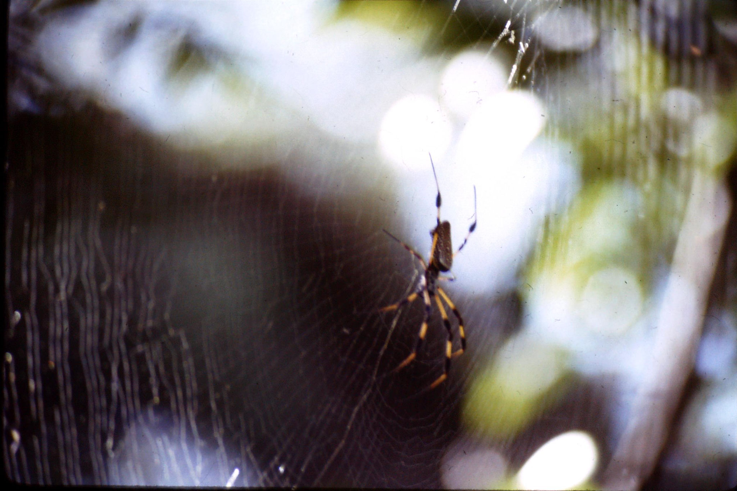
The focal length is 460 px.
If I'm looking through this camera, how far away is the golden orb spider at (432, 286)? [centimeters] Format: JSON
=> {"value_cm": 21.3}
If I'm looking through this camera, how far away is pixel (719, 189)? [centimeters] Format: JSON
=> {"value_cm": 20.2}
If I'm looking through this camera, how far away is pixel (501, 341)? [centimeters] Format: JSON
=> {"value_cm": 23.3}
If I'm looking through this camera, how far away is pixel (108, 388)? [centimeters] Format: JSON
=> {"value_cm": 14.5}
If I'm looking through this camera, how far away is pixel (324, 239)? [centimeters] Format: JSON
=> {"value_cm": 19.7}
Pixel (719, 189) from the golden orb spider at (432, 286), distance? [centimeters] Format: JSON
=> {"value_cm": 13.2}
